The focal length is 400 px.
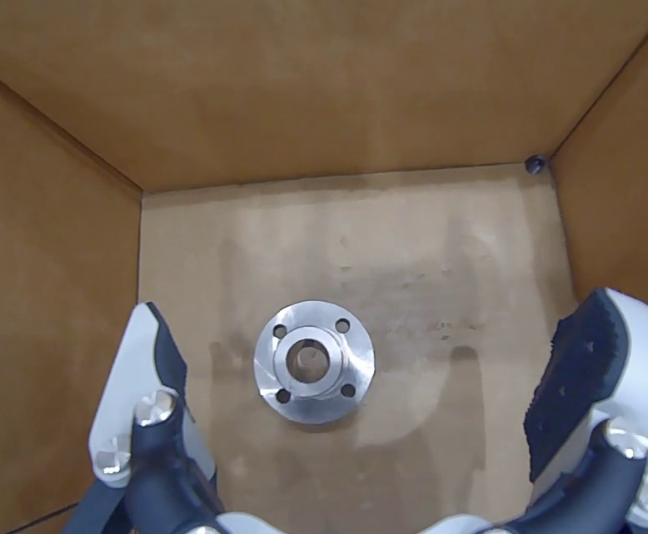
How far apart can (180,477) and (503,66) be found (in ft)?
0.505

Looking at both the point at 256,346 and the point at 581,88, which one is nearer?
the point at 581,88

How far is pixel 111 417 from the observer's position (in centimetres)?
8.8

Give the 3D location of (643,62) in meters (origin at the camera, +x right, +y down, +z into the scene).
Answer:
(0.108, -0.071, 0.125)

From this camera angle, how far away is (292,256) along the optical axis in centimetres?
20.3

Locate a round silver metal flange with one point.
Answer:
(313, 362)

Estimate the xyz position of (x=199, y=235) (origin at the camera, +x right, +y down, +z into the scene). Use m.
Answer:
(-0.066, -0.015, 0.212)

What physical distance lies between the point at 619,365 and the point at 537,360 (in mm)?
118

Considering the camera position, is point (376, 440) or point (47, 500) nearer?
point (47, 500)

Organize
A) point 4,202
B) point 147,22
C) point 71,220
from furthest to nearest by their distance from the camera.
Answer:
1. point 71,220
2. point 4,202
3. point 147,22

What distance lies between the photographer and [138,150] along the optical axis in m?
0.183

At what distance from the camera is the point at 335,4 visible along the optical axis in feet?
0.377

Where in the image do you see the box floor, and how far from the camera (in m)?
(430, 260), 0.193 m

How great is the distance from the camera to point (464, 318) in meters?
0.185

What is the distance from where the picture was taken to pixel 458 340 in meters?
0.183

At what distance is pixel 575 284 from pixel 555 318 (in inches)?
0.77

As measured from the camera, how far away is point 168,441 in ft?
0.260

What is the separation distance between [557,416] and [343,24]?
0.122 metres

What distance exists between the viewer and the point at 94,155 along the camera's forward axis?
7.36 inches
